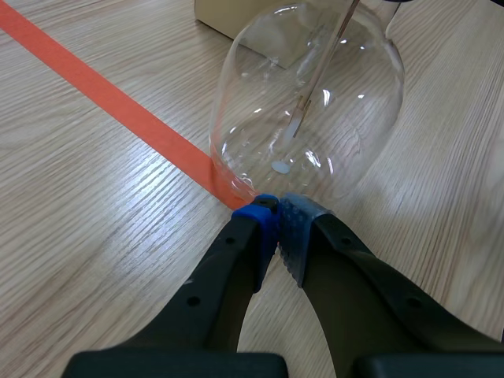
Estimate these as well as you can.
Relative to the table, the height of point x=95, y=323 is 0.00 m.
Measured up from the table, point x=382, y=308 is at 0.09 m.
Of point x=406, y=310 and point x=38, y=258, point x=38, y=258 is lower.
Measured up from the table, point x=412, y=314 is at 0.10 m.
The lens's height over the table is 0.15 m.
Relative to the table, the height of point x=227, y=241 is 0.07 m.
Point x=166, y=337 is 0.09 m above the table.
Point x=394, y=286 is 0.09 m above the table.
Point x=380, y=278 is 0.09 m above the table.
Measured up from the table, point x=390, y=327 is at 0.09 m.
